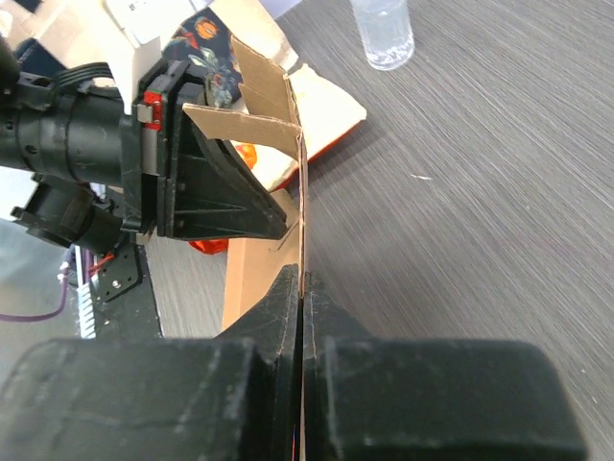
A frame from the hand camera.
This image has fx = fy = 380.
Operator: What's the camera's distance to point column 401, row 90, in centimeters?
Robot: about 48.6 cm
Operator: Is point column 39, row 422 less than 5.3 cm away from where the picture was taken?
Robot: yes
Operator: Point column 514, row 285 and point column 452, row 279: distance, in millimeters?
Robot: about 55 mm
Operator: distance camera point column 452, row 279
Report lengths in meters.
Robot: about 0.370 m
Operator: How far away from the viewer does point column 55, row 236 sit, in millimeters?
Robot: about 470 mm
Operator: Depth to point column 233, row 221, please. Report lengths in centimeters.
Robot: about 26.0 cm
